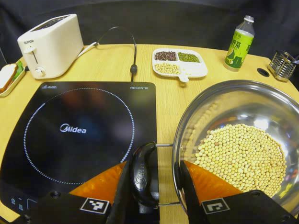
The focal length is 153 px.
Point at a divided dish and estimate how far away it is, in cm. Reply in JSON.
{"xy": [180, 63], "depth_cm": 38.1}
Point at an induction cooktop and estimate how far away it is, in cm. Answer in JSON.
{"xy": [79, 130], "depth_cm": 20.4}
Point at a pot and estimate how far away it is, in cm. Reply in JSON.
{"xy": [276, 115], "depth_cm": 21.0}
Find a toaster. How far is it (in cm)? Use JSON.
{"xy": [50, 46], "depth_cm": 27.5}
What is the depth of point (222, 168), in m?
0.179
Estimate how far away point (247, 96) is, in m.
0.215
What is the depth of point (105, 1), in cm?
42.8
